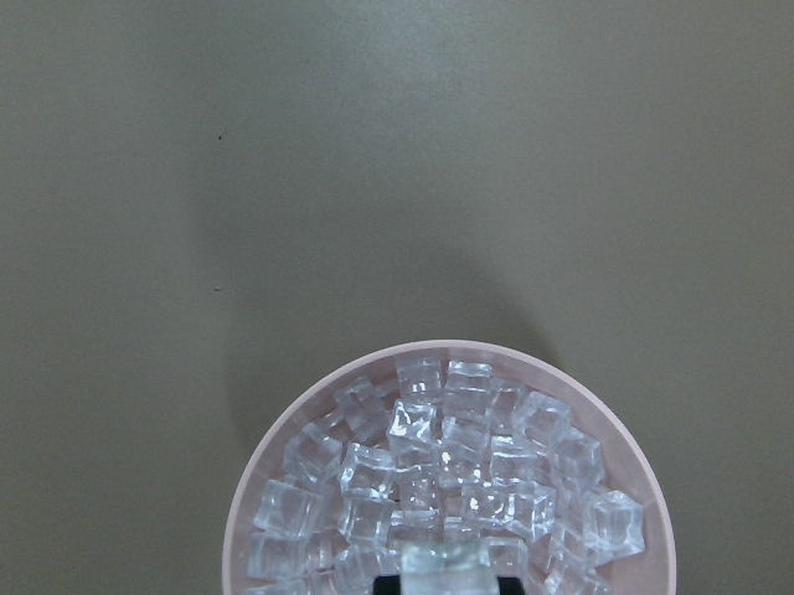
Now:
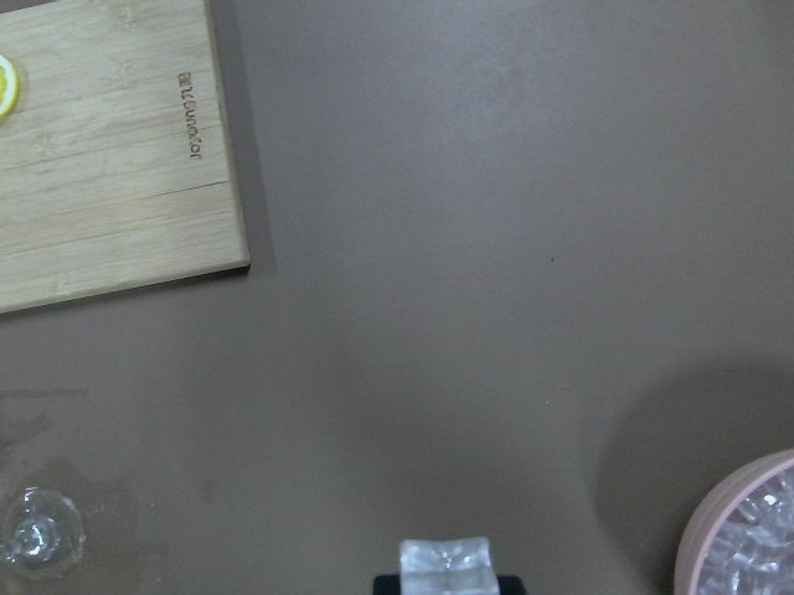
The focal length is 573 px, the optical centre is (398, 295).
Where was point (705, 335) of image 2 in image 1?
[381, 236]
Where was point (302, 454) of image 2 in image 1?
out of view
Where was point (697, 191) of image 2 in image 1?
[390, 72]
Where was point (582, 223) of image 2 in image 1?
[257, 98]
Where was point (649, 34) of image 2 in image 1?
out of view
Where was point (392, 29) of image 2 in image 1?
out of view
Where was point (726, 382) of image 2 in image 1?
[398, 291]
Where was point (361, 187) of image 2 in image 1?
[5, 37]
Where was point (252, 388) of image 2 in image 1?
out of view
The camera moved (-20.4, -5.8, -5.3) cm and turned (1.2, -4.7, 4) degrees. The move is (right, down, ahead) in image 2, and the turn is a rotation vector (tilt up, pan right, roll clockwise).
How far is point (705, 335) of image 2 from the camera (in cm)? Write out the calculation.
Same point in image 1: (381, 236)
Lens distortion: small
With the camera's turn undone = (381, 236) rotated by (-1.2, 4.7, -4) degrees = (424, 248)
Disparity in x = 424 - 705 = -281 px
Pixels from centre = 424 - 398 = 26 px
Depth = (focal length * move right - pixels from centre * move ahead) / disparity = (573 * (-20.4) - 26 * (-5.3)) / (-281) = (-11689.2 - (-137.8)) / (-281) = -11551.4 / (-281) = 41.1 cm
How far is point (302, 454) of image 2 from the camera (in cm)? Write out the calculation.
Same point in image 1: out of view, so can't triangulate
Depth: about 43.0 cm
